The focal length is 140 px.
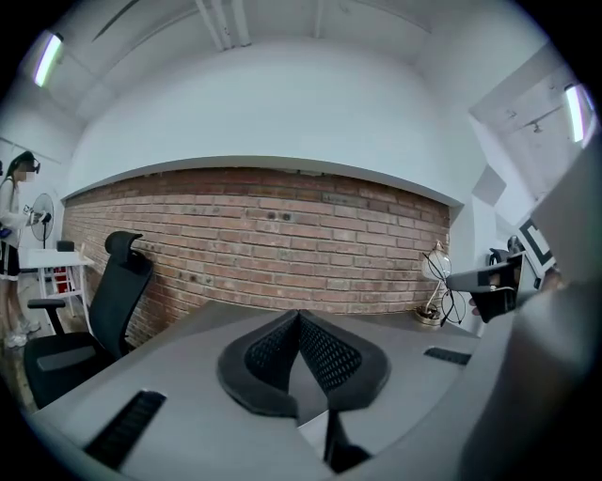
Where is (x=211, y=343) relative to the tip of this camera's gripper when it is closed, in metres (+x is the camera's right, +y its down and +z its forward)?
(-0.268, 0.251, 0.226)

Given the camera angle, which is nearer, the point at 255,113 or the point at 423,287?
the point at 255,113

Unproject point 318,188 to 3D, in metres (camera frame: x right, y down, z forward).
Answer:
(0.100, -0.263, 0.659)

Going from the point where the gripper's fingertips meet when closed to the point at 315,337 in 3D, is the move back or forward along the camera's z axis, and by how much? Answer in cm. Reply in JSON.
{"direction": "back", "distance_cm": 2.6}

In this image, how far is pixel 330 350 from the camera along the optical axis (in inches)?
2.80

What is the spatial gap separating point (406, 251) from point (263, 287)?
0.764 metres

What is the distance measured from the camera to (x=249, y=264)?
64.6 centimetres

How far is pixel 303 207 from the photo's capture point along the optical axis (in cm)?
65.5

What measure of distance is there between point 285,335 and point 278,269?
1.859 ft

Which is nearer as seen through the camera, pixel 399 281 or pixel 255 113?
pixel 255 113

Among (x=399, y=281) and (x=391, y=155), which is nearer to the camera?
(x=391, y=155)

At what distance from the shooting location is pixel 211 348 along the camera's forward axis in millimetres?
316

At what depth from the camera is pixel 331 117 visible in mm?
523

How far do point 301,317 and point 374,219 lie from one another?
0.701m

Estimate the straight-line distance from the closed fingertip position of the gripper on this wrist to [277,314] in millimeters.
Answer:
570

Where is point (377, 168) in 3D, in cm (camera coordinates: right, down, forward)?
(34.0, -31.6, 51.9)

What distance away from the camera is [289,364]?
0.087m

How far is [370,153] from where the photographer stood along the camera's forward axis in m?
0.520

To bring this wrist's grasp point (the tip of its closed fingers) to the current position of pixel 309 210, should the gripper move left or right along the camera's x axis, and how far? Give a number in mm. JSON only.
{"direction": "right", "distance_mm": 49}

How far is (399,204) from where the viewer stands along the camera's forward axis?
66.4cm

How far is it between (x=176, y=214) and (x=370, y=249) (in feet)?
3.456

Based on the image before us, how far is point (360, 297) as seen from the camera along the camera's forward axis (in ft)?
2.117

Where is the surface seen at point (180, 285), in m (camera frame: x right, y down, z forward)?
(-0.649, 0.236, 0.638)

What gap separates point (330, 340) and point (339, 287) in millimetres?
620

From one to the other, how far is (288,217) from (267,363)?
2.017 feet
